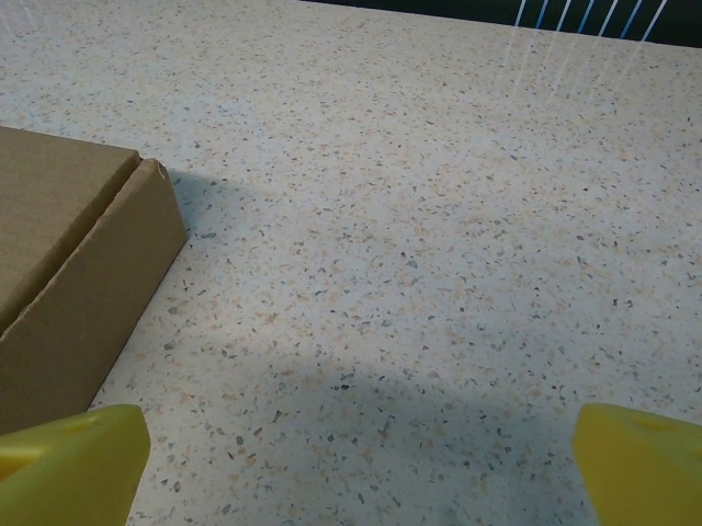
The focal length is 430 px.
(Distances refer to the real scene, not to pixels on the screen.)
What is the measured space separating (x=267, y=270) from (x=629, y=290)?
170 millimetres

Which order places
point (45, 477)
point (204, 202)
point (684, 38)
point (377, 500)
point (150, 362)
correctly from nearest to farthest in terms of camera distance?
point (45, 477)
point (377, 500)
point (150, 362)
point (204, 202)
point (684, 38)

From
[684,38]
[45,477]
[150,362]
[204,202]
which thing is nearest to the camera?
[45,477]

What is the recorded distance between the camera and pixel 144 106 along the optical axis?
27.9 cm

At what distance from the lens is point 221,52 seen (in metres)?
0.325

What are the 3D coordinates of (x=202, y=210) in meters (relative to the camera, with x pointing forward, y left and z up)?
(0.224, 0.078, 0.030)

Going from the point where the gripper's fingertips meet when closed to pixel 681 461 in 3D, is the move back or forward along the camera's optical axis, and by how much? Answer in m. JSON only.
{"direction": "back", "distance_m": 0.027}

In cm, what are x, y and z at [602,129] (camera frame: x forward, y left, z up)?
(27.8, -16.4, 9.0)

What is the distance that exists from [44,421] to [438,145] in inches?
9.20

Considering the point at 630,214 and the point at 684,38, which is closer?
the point at 630,214

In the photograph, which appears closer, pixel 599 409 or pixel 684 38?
pixel 599 409

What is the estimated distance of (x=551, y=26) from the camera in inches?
14.94

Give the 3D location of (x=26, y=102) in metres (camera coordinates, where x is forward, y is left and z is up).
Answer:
(0.279, 0.214, 0.108)

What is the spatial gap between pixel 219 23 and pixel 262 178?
19.9 cm

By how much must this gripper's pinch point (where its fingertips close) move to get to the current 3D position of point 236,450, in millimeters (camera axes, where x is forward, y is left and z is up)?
(60, 43, -31)

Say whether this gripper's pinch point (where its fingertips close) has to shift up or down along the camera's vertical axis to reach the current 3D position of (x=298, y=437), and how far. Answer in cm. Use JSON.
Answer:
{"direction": "down", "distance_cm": 2.8}

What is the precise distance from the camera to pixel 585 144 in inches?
10.54

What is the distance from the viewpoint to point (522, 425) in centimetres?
16.1

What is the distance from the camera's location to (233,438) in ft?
0.509

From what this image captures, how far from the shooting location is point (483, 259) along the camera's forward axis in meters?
0.209

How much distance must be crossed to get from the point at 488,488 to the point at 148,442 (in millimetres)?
112

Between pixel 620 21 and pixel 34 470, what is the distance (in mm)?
478

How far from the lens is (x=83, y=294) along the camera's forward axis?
14.7 centimetres

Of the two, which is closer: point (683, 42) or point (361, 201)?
point (361, 201)

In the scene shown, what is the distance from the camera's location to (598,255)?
213 mm

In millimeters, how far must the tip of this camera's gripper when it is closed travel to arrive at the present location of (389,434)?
71

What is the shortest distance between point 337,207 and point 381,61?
6.24 inches
